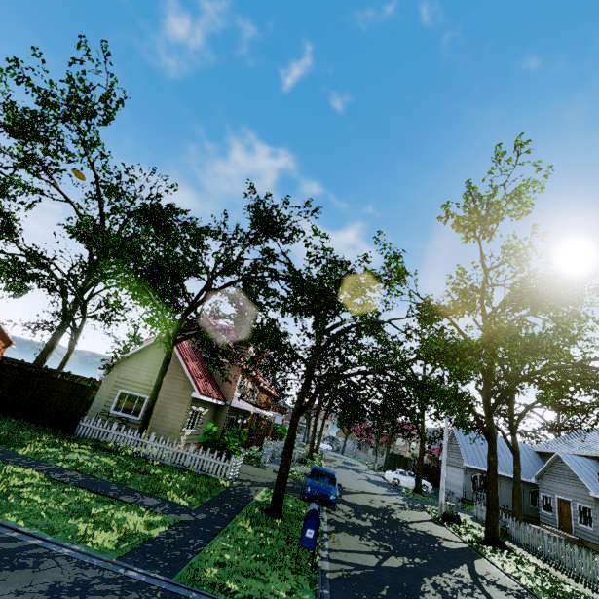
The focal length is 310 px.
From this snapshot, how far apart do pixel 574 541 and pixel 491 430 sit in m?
13.1

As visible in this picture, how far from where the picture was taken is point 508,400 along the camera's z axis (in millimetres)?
23779

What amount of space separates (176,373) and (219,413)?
5.59 metres

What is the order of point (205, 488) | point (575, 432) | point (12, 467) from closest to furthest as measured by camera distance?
1. point (12, 467)
2. point (205, 488)
3. point (575, 432)

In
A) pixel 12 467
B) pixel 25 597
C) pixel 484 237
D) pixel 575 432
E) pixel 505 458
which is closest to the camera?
pixel 25 597

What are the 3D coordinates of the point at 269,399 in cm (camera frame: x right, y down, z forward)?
(-462, 1560, 4776)

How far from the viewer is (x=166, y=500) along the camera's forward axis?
32.4 ft

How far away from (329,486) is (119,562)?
423 inches

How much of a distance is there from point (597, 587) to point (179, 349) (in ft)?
74.6

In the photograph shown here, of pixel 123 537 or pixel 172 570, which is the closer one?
pixel 172 570

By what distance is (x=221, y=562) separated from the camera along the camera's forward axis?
6.99 m

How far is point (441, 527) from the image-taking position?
1682 centimetres

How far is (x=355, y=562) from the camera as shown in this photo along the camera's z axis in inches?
352

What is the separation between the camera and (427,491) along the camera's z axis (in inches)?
1250

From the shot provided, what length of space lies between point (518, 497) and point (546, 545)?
6716mm

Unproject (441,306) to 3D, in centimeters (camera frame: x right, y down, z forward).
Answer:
(717, 40, 1559)

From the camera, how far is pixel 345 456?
5817 centimetres

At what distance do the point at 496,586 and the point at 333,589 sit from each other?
6694 mm

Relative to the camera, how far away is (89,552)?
6.09m

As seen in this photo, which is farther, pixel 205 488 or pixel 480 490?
pixel 480 490

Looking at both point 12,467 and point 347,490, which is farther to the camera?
point 347,490

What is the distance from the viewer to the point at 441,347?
988 centimetres

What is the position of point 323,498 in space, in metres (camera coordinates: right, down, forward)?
(1.09, 8.91, 13.76)
